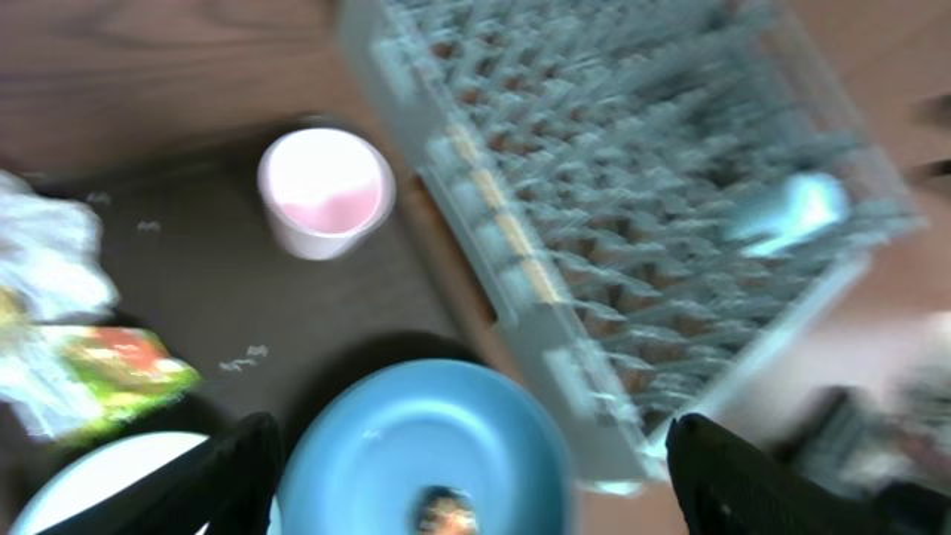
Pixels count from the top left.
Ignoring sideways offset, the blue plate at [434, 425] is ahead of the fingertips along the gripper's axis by 209 millimeters.
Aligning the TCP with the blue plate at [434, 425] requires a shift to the left.
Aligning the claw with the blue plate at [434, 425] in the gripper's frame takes 34 millimeters to the left and 200 millimeters down.
